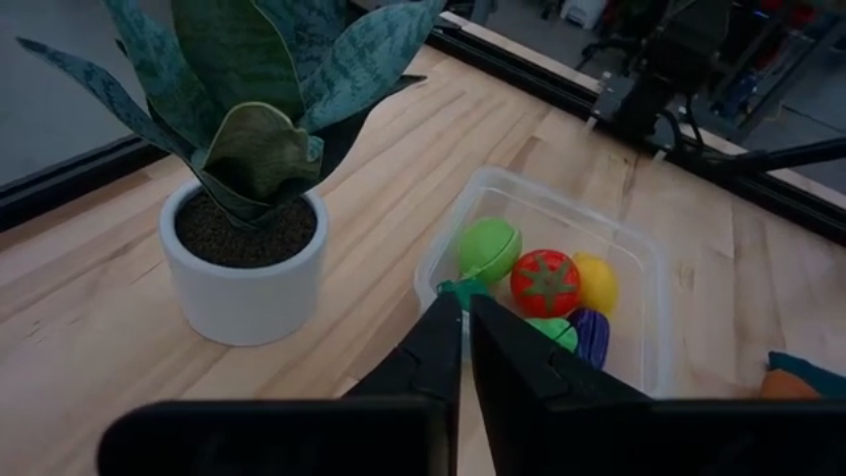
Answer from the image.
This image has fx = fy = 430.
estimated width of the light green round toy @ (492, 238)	2 inches.
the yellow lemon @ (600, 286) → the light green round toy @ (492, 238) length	4 inches.
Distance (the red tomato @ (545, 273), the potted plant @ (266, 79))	9 inches.
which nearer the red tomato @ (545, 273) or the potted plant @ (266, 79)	The potted plant.
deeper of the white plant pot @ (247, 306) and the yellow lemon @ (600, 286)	The yellow lemon.
